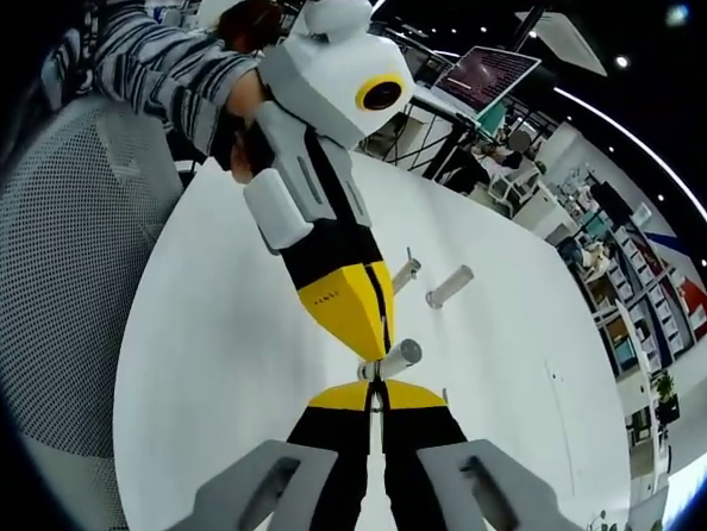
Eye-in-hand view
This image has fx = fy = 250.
The distance from the camera to the surface at (374, 107) comes out to 0.119 meters.
The range from the camera to the surface at (364, 338) is 0.107 meters.
The estimated depth of the surface at (517, 407) from the camera is 0.245 meters.
The camera sees the surface at (387, 151) at a depth of 2.255 meters.
The camera is separated from the surface at (280, 63) by 0.088 meters.
The camera is separated from the surface at (294, 378) by 0.186 meters.
The camera is separated from the surface at (443, 160) by 0.709 meters.
